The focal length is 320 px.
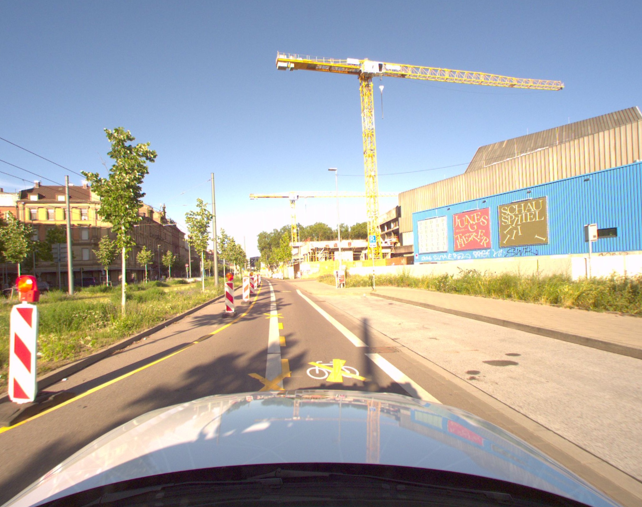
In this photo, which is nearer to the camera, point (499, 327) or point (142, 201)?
point (499, 327)

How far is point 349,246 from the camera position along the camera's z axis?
73.0 m

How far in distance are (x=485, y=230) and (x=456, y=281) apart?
81.4ft

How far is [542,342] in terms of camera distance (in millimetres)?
6095

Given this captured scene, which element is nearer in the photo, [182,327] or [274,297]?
[182,327]

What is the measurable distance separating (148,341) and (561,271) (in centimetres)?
1358

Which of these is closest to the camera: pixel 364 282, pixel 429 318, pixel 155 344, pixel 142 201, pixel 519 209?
pixel 155 344

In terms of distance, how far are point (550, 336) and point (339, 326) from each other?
4.58 meters

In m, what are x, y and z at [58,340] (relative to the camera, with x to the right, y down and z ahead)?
(-5.68, 1.85, 6.38)

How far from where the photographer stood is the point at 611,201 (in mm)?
27575

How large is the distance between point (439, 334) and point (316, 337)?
8.96ft

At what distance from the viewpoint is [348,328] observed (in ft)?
27.7

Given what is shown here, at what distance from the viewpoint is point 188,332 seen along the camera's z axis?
303 inches

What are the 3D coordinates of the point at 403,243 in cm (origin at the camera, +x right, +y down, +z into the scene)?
(1931, -212, 7777)

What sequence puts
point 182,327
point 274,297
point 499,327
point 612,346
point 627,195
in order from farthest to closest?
point 627,195 > point 274,297 > point 182,327 > point 499,327 > point 612,346

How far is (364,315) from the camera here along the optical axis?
34.1 ft

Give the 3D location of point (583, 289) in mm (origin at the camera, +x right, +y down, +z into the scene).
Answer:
(7265, 1020, 9401)

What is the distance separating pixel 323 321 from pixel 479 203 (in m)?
33.2

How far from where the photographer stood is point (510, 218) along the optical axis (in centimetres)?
3396

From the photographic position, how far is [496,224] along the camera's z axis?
35212mm

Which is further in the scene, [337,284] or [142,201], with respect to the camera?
[337,284]

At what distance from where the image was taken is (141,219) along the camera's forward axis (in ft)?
30.9

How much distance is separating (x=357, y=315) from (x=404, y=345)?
417 centimetres
